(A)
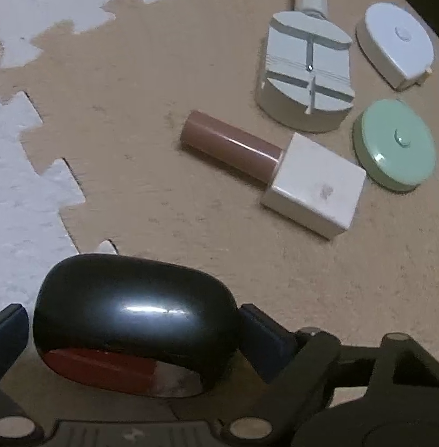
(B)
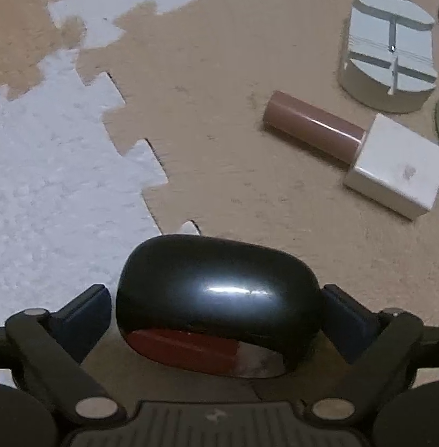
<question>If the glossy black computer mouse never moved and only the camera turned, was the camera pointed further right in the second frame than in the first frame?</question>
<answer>No.</answer>
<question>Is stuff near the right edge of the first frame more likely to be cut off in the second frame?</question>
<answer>Yes.</answer>
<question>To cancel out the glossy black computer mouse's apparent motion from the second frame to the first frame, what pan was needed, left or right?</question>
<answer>Left.</answer>
